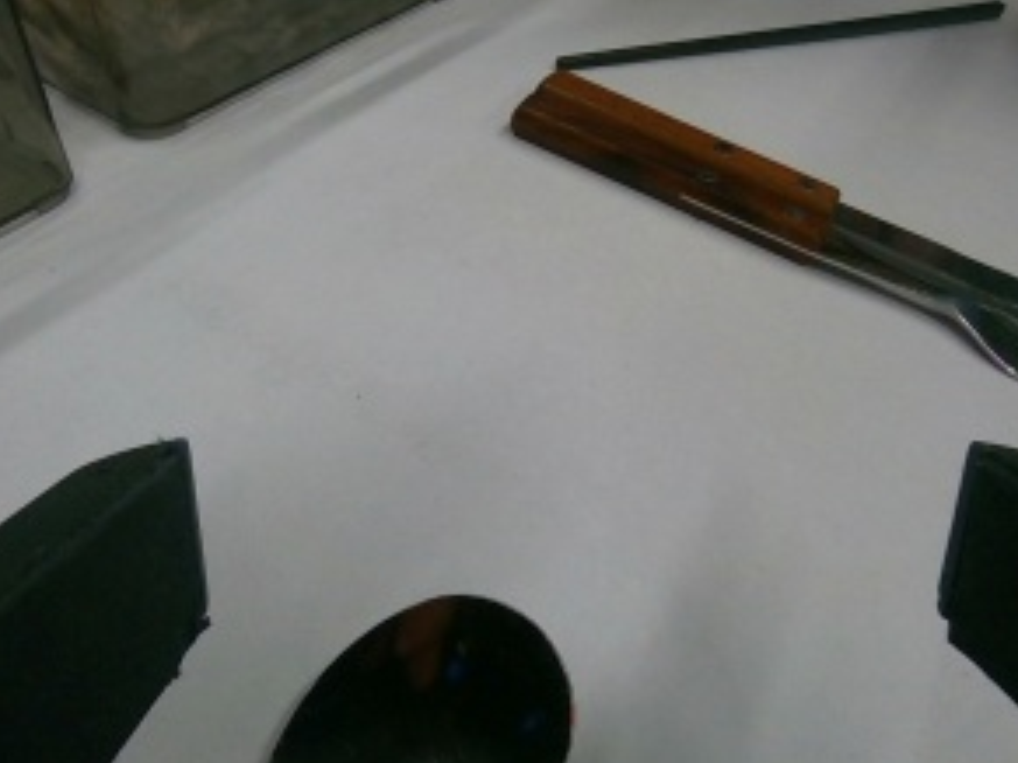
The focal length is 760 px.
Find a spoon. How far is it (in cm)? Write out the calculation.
Pixel: (418, 722)
Endpoints: (292, 715), (571, 715)
Span in the image = 571 - 292 = 279 px
Actual span ≈ 4.1 cm
Distance = focal length * actual span / span in the image = 760 * 4.1 / 279 = 11.2 cm
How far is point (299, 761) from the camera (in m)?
0.109
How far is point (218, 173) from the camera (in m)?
0.205
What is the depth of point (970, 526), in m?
0.078
